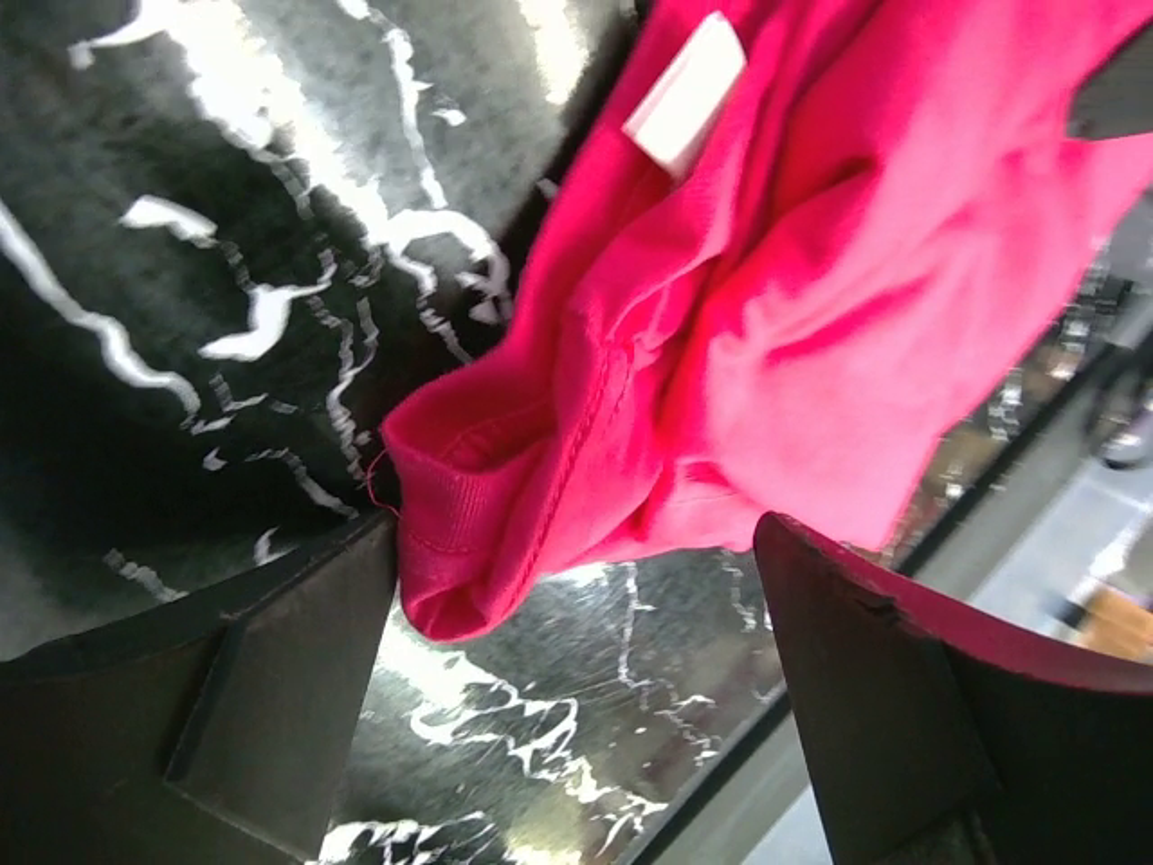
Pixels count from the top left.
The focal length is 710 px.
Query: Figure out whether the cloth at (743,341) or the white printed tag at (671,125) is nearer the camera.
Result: white printed tag
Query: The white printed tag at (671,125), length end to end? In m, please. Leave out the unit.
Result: 0.027
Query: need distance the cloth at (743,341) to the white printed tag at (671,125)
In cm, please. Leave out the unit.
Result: 4.9
